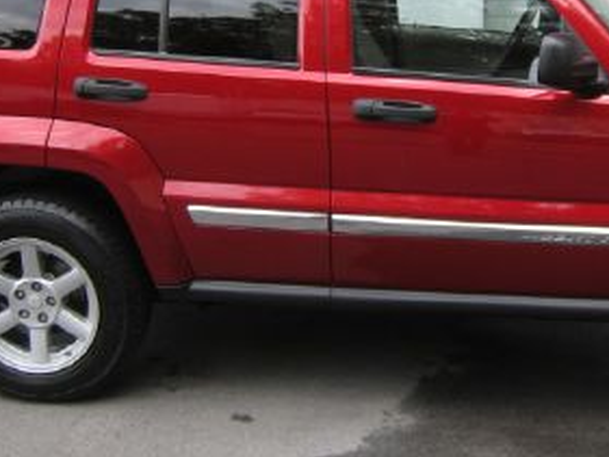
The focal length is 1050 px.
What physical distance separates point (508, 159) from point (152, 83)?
1.31 metres

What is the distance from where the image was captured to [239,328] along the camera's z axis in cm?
503

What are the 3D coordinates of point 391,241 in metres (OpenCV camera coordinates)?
(0.32, 0.05, 3.84)

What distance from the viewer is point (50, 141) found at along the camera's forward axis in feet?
12.9

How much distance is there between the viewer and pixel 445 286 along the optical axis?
3918 mm

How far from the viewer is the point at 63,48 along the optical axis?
3924mm

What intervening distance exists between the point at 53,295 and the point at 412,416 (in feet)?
4.69

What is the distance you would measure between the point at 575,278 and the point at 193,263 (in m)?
1.42

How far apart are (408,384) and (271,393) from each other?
21.7 inches

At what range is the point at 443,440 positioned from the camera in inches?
154

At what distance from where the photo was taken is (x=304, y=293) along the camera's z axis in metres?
4.01

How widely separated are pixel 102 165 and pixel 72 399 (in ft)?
3.13

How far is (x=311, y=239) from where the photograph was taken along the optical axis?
3.90m

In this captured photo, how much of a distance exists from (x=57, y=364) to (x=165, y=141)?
0.98m

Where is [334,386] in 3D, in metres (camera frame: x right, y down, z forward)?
(0.13, 0.63, 4.38)

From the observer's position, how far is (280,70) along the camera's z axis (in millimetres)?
3792

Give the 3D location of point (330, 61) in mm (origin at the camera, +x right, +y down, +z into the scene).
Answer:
(92, -598, 3760)

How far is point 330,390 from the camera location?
4341 millimetres
